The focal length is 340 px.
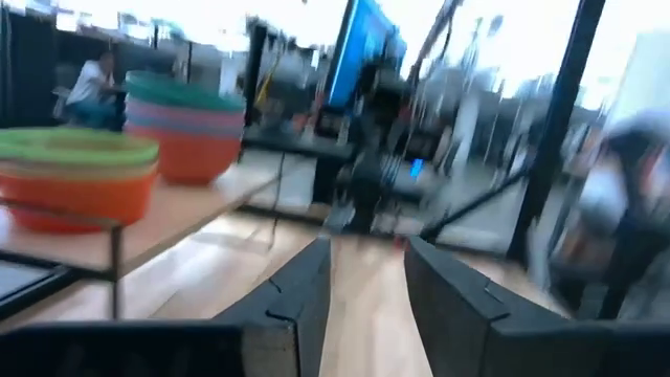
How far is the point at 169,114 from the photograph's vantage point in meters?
0.402

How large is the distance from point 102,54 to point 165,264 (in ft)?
16.856

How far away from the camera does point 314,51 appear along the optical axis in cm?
140.2

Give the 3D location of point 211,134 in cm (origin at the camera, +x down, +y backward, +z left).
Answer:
(-7.3, -42.8, 15.9)

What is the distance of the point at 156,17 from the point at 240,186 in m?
5.116

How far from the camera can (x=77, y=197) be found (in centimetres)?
25.7

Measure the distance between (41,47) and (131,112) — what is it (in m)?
5.689

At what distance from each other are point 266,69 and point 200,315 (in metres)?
1.086

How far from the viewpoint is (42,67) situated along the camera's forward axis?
4.473m

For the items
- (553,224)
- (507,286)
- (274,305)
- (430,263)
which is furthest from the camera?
(553,224)

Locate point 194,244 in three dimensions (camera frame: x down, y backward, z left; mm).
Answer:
(96, -618, 263)

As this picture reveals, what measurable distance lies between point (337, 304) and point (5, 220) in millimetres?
378

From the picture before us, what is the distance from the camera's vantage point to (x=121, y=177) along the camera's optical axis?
0.275 meters

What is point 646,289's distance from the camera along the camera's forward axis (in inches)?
29.25

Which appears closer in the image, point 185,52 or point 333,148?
point 333,148

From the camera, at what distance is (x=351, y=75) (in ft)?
3.876

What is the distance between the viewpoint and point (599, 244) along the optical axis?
0.770 meters

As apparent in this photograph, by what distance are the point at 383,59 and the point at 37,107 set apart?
19.213 feet

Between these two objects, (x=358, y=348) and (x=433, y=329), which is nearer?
(x=433, y=329)

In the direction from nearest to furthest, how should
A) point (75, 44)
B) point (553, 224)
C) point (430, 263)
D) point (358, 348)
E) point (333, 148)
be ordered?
point (430, 263) < point (358, 348) < point (553, 224) < point (333, 148) < point (75, 44)

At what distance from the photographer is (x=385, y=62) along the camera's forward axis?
1.699 ft

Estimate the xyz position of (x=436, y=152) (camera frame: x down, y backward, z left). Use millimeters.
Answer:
(-61, -523, -151)

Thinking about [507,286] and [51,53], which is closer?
[507,286]
